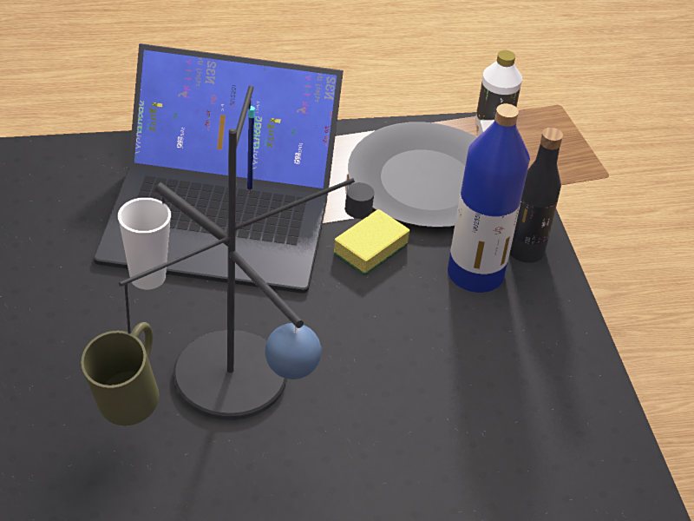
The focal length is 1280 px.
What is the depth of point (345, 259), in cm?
194.9
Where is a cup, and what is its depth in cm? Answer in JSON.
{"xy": [145, 239], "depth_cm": 157.5}
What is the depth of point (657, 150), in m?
3.24
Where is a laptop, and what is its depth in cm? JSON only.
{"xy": [195, 160], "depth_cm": 205.0}
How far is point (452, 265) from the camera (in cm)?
192.9
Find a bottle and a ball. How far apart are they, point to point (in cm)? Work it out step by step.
Bottle: pixel (488, 204), depth ≈ 180.8 cm
Ball: pixel (292, 352), depth ≈ 147.8 cm
Gap in the image plane ≈ 32.2 cm
Depth gap = 180.8 − 147.8 = 33.0 cm
Total distance = √(gap in the image plane² + depth gap²) = √(32.2² + 33.0²) = 46.1 cm
